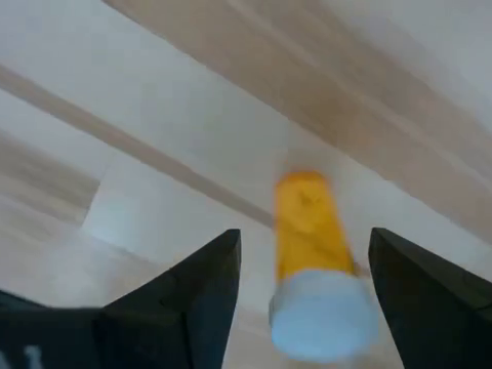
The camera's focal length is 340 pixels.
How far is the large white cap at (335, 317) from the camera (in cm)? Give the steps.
Actual size: about 2.8 cm
Opposite edges: (269, 314), (378, 319)
Apparent size = sqrt((378 - 269)^2 + (319 - 314)^2) = 109 px
Distance from the camera = focal length * actual size / apparent size = 340 * 2.8 / 109 = 8.7 cm
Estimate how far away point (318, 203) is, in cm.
12.1
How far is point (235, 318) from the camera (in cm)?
19.4
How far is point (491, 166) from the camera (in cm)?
14.4
